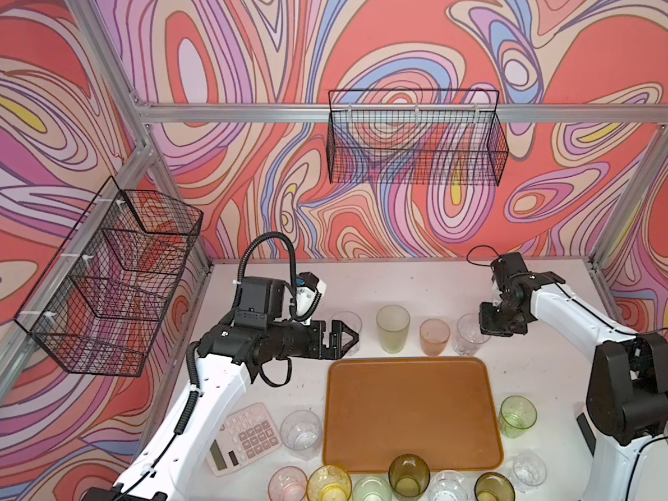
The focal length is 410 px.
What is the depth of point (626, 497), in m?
0.608
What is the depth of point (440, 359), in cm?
100.4
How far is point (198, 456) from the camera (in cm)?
46.1
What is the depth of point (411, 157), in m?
1.025
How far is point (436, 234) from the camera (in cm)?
121.3
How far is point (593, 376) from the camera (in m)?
0.560
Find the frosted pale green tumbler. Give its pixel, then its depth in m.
(394, 320), 0.966 m
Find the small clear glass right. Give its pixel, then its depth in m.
(529, 471), 0.834 m
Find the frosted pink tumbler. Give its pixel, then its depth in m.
(434, 333), 1.018 m
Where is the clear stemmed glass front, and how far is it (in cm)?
(450, 492), 82.3 cm
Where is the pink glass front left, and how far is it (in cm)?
(288, 486), 82.6 cm
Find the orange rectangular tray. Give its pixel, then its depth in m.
(377, 412), 0.924 m
